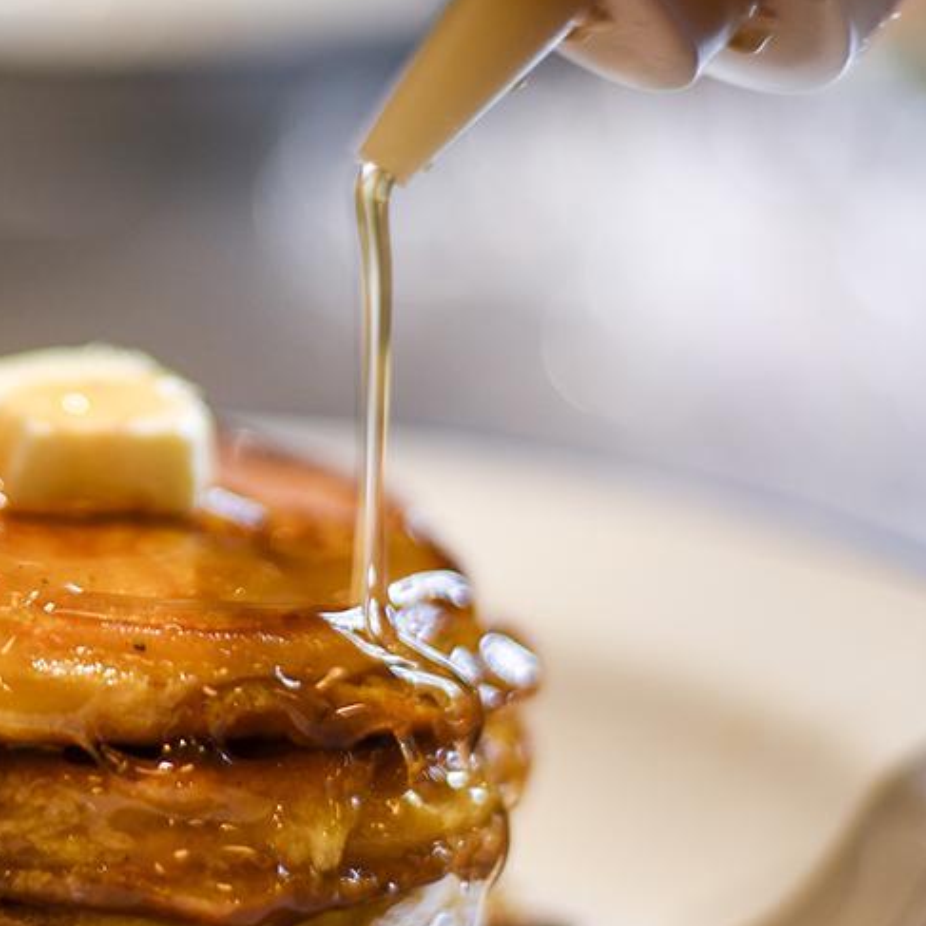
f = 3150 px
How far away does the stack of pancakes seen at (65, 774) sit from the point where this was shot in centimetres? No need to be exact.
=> 35 cm.
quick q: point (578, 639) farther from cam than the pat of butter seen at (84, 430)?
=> yes
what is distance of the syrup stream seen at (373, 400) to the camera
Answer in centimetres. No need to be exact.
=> Depth: 38 cm.
